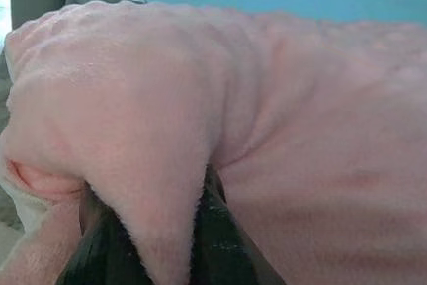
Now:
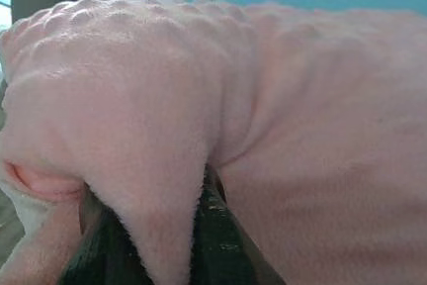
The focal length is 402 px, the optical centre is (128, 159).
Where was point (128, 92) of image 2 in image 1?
moved
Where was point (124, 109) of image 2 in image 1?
moved
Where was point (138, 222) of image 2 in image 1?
moved
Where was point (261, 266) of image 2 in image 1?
on the gripper
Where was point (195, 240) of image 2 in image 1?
on the gripper
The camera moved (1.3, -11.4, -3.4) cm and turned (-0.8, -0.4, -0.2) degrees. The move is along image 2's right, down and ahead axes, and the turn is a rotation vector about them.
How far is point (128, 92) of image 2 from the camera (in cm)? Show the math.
Same point in image 1: it moved, so can't triangulate
Estimated depth ≈ 7.8 cm
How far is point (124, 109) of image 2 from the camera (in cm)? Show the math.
Same point in image 1: it moved, so can't triangulate
Estimated depth ≈ 7.6 cm
